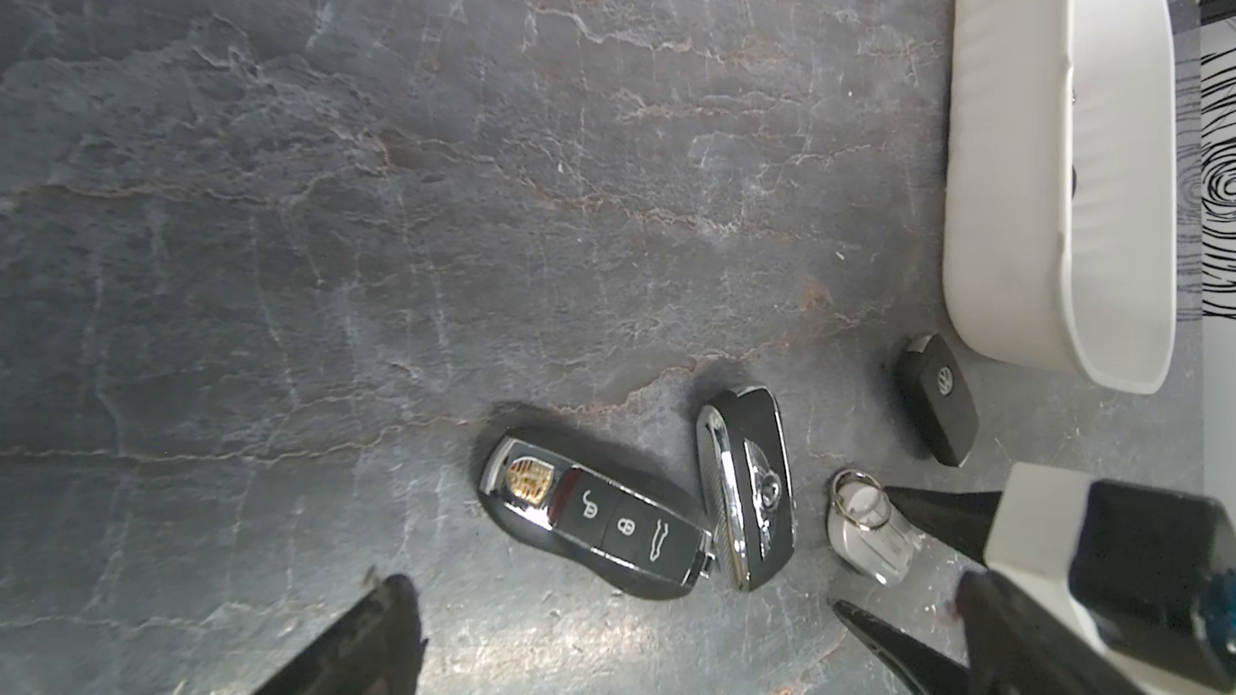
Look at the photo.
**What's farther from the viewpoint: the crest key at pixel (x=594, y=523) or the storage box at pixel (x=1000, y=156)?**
The storage box.

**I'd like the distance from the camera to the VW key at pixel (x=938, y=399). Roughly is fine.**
11 inches.

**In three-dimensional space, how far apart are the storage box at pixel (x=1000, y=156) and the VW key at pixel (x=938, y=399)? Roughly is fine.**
5 inches.

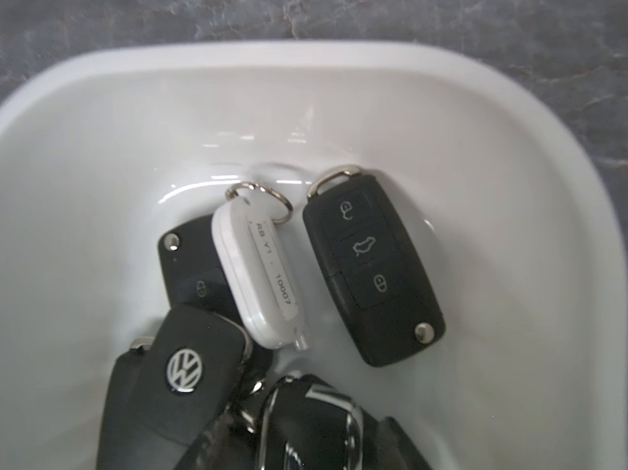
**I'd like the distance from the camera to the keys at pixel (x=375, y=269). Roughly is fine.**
5 inches.

